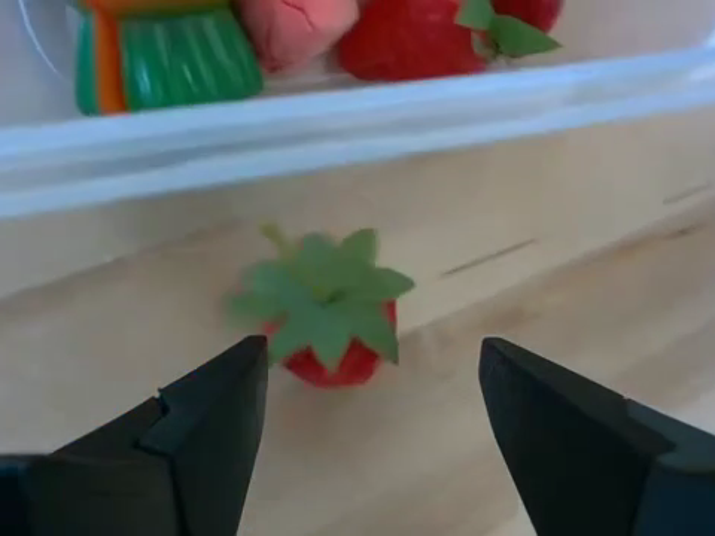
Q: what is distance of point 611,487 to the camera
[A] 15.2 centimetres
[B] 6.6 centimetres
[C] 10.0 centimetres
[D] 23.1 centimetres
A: [B] 6.6 centimetres
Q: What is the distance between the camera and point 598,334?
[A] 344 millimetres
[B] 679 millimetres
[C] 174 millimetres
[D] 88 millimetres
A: [C] 174 millimetres
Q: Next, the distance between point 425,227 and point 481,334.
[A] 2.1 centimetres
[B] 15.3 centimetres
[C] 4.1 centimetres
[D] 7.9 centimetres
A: [C] 4.1 centimetres
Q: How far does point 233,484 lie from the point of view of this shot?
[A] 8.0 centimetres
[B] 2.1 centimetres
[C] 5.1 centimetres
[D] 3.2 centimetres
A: [A] 8.0 centimetres
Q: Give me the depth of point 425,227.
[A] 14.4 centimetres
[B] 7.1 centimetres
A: [A] 14.4 centimetres
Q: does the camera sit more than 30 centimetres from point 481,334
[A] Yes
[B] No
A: [B] No
